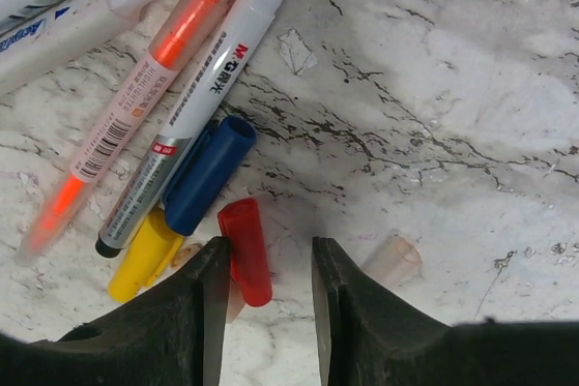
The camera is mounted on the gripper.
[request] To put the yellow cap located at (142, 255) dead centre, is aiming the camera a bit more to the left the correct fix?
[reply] yes
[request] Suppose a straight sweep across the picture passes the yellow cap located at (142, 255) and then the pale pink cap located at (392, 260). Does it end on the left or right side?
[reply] right
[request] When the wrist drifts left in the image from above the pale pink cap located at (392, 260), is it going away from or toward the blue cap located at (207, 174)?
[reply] toward
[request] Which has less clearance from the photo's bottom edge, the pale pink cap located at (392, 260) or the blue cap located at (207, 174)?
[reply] the pale pink cap
